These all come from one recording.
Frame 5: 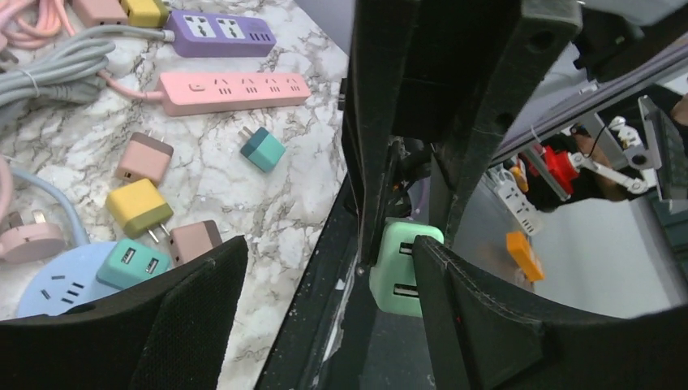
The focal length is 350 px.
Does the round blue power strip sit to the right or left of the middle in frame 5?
left
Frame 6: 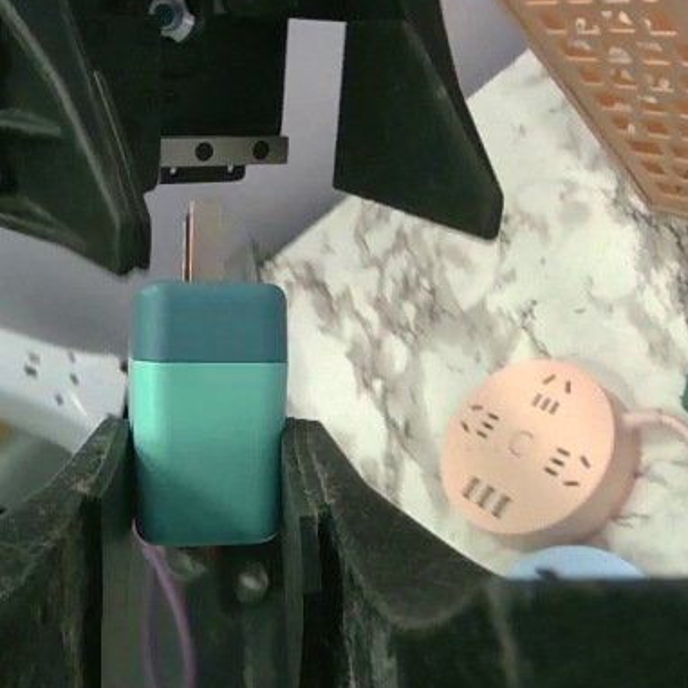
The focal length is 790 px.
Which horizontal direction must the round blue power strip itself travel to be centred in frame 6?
left
